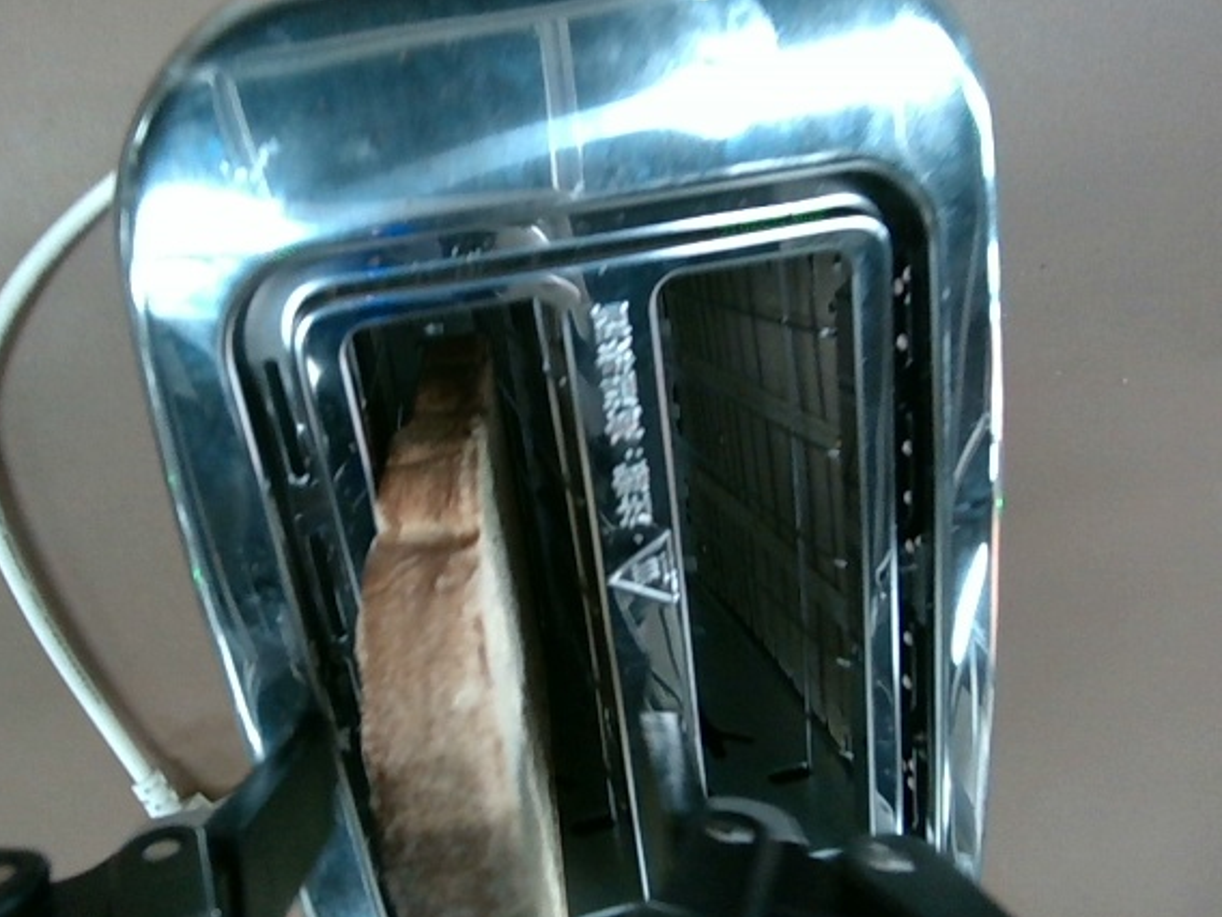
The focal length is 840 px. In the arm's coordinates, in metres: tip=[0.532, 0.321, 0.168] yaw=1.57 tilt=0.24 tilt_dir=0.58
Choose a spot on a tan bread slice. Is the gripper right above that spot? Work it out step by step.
Tan bread slice: at (450, 711)
Where the gripper would land: (455, 476)
Error right in the picture: about -0.007 m
Error up in the picture: about 0.041 m (measured parallel to the ground, though from here the point appears below the landing spot)
Picture right, in the arm's axes = (cos(yaw), sin(yaw)) = (cos(1.57), sin(1.57)) = (0.001, 1.000)
Picture up, in the arm's axes = (-sin(yaw), cos(yaw)) = (-1.000, 0.001)
Move = error right * picture right + error up * picture up = -0.007 * (0.001, 1.000) + 0.041 * (-1.000, 0.001) = (-0.041, -0.007) m
Goal = tip + move = (0.532, 0.321) + (-0.041, -0.007) = (0.491, 0.314) m
Distance to move = sqrt((-0.041)^2 + (-0.007)^2) = 0.042 m
Lined up (within 0.02 m)? 0.042 >= 0.02, so no
